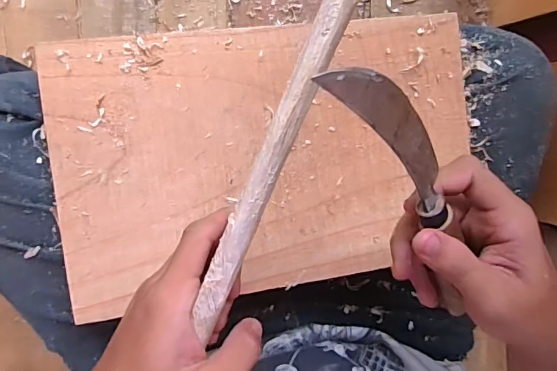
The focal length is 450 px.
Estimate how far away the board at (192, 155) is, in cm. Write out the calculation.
Endpoints: (52, 183), (468, 131)
Physical span ≈ 32.8 cm
Span in pixels = sqrt((468 - 52)^2 + (183 - 131)^2) = 419 px
Distance = focal length * physical span / span in pixels = 450 * 32.8 / 419 = 35.2 cm
